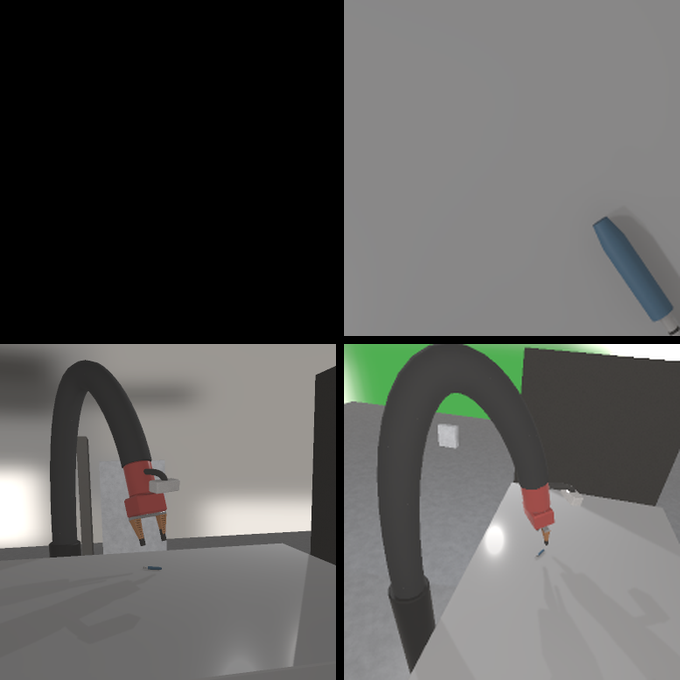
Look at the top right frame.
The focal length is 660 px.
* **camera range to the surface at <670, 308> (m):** 0.173
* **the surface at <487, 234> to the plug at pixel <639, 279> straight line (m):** 0.045
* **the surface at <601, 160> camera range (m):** 0.178
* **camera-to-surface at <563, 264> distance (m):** 0.184
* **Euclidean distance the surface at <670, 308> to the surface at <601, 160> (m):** 0.045
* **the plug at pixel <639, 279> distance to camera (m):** 0.172
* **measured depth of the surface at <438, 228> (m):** 0.192
